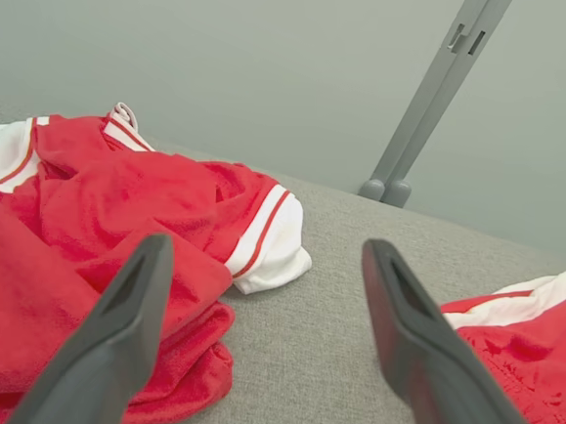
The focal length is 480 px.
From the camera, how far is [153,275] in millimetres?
90

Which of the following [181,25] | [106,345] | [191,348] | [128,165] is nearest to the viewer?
[106,345]

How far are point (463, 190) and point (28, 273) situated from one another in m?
0.769

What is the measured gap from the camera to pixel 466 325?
0.295m

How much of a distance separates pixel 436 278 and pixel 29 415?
34.9cm

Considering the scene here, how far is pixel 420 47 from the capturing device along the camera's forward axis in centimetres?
66.5

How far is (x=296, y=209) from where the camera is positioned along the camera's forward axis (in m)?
0.341

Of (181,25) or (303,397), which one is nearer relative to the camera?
(303,397)

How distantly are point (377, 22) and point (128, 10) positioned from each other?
1.068 ft

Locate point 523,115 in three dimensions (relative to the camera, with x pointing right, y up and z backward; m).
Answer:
(0.369, 0.148, -0.755)

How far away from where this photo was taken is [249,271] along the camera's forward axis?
26.4cm

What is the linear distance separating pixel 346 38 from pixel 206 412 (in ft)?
1.821

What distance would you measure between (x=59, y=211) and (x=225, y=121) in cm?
50.5

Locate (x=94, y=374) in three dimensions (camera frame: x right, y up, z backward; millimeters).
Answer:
(-28, -25, -69)

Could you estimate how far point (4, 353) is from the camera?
17.0 cm

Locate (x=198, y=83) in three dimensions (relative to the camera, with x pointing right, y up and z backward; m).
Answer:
(-0.119, 0.181, -0.671)

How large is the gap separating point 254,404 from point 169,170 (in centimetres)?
15.0

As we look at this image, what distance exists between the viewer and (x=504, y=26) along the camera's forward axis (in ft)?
2.211

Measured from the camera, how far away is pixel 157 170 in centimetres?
29.3

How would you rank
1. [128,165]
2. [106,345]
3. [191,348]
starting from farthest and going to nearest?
1. [128,165]
2. [191,348]
3. [106,345]

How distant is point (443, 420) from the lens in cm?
6.6

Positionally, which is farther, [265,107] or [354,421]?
[265,107]

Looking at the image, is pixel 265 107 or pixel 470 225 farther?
pixel 470 225
